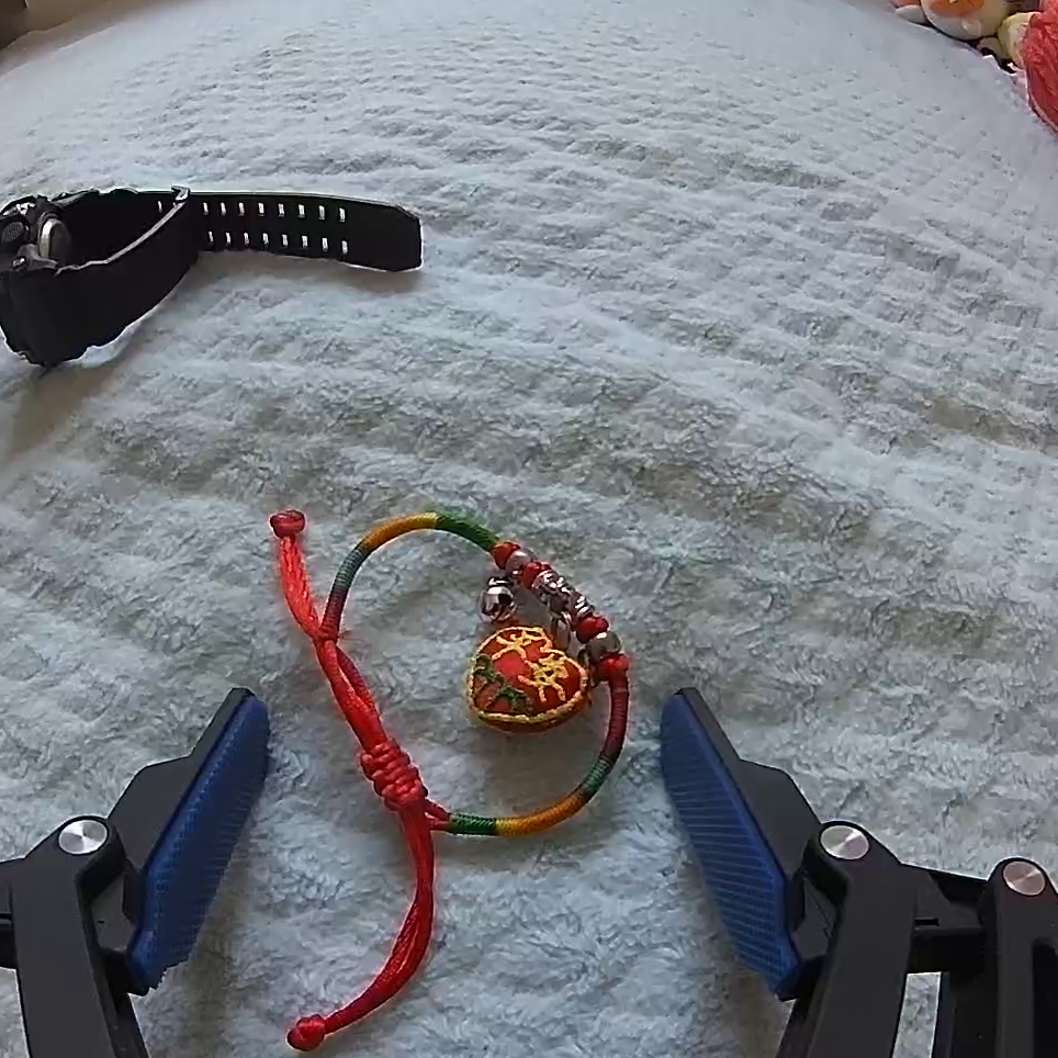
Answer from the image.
* **closest between the charm at (x=522, y=686) and the watch at (x=120, y=260):** the charm
